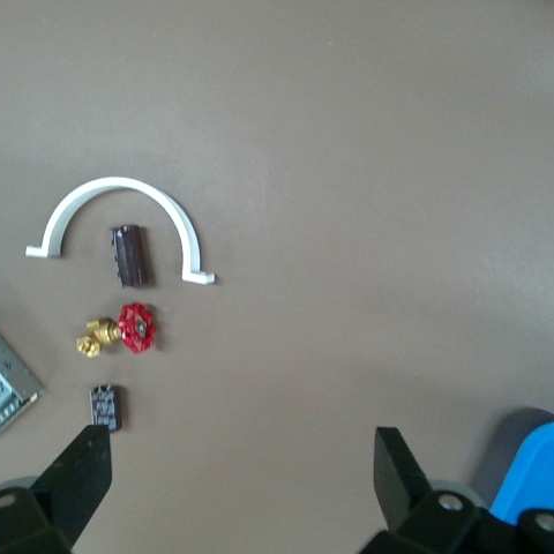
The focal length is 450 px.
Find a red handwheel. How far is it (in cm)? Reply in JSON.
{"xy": [122, 329], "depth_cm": 43.3}
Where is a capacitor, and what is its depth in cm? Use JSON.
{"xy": [132, 255], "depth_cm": 44.9}
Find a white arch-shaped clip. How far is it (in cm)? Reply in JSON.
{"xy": [115, 182], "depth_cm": 44.7}
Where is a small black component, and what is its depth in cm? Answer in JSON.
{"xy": [107, 407], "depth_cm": 46.8}
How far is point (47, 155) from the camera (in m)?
0.476
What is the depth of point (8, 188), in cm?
48.6
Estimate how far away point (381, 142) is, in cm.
42.9
